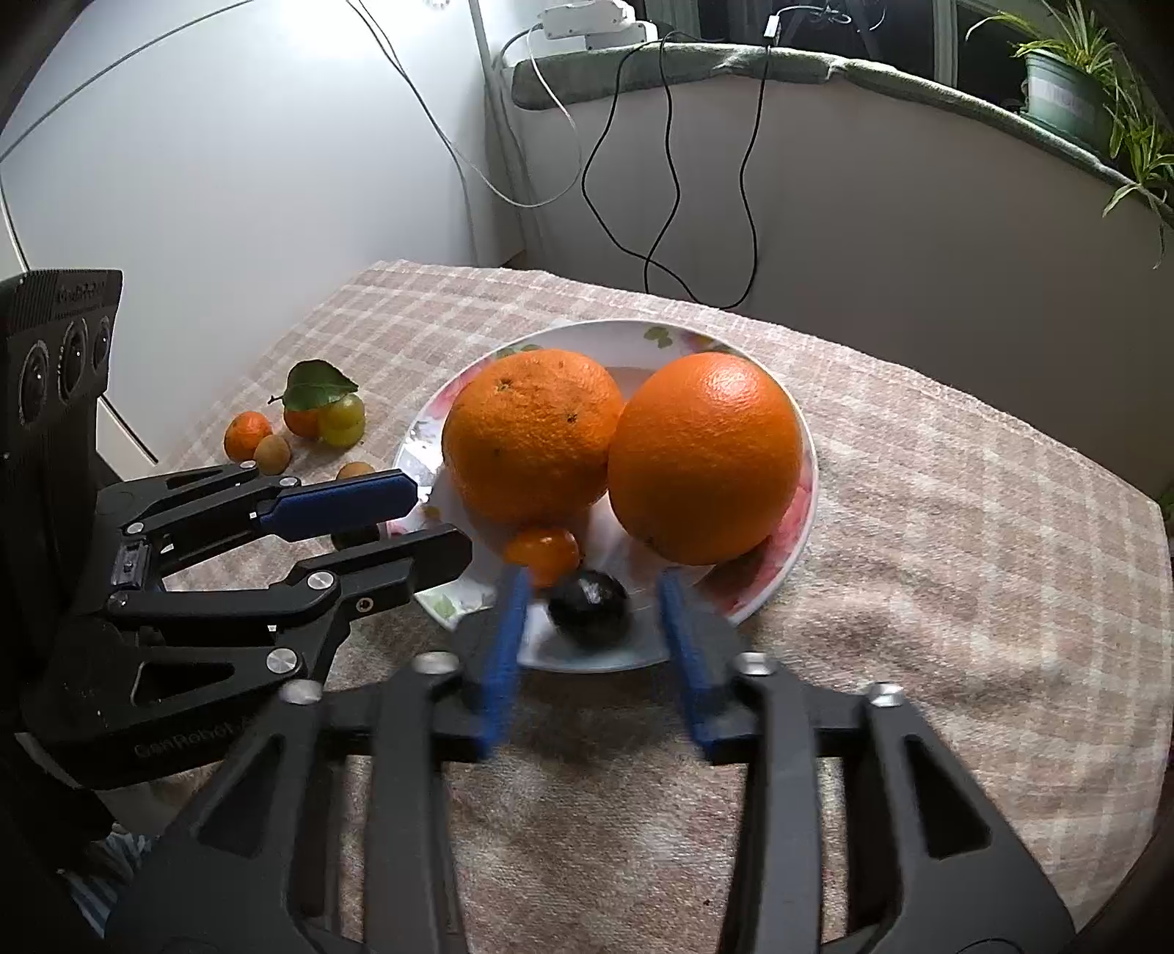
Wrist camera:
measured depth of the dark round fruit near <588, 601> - 117 mm
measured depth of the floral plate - 229 mm
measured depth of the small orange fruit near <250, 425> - 245 mm
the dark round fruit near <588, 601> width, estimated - 23 mm
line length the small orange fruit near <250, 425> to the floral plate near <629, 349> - 255 mm
